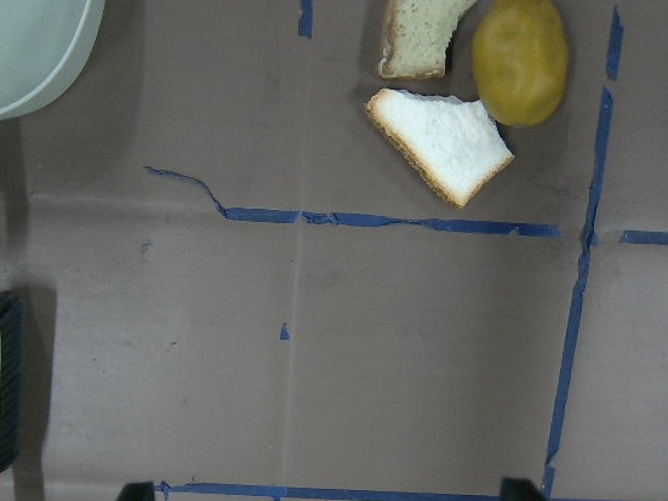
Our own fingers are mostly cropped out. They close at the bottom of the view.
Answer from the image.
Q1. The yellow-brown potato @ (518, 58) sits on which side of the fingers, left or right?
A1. right

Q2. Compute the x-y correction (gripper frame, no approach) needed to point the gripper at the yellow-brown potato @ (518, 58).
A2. right: 0.148 meters / up: 0.191 meters

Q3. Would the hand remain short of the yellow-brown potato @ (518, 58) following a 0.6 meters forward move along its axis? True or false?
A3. false

